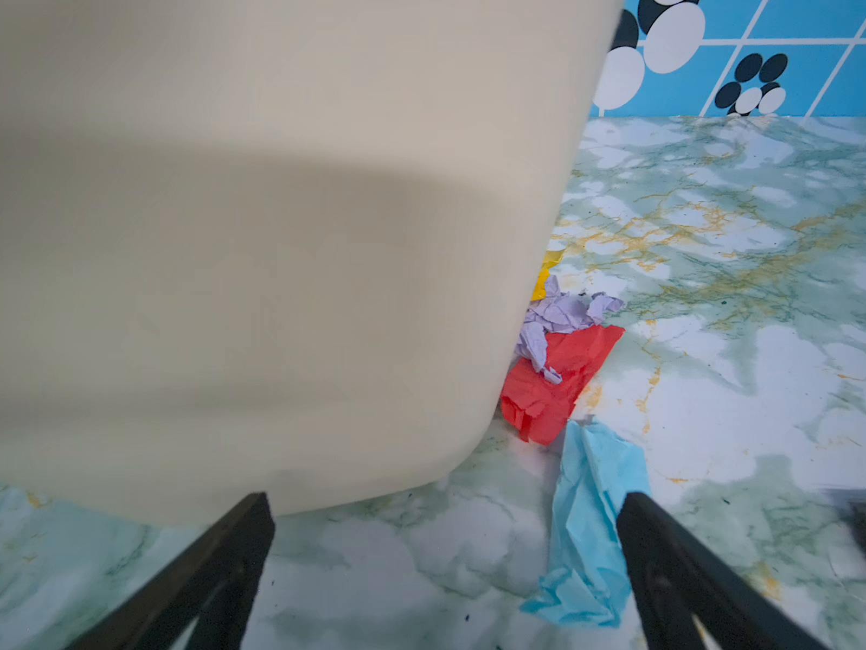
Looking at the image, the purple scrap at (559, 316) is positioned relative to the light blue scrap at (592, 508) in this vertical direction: up.
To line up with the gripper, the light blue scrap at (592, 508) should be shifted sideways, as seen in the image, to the left.
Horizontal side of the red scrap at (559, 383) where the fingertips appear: left
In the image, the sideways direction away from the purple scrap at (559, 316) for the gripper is left.
